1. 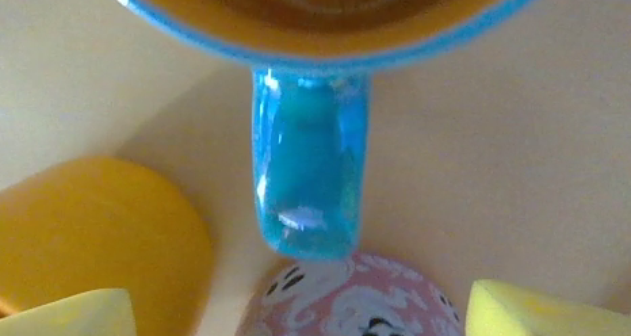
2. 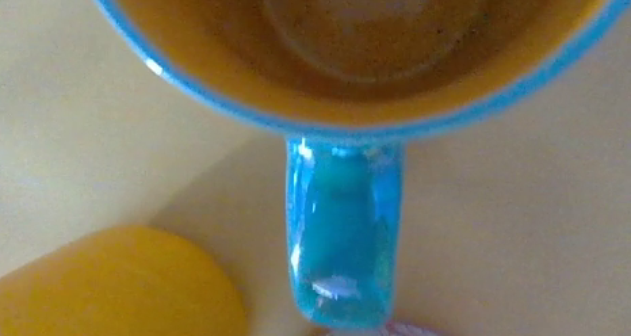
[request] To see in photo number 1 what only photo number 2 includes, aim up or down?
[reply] Up
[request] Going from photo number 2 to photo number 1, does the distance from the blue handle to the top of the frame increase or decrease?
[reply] Decrease
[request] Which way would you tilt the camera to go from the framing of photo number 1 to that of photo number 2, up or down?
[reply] Up
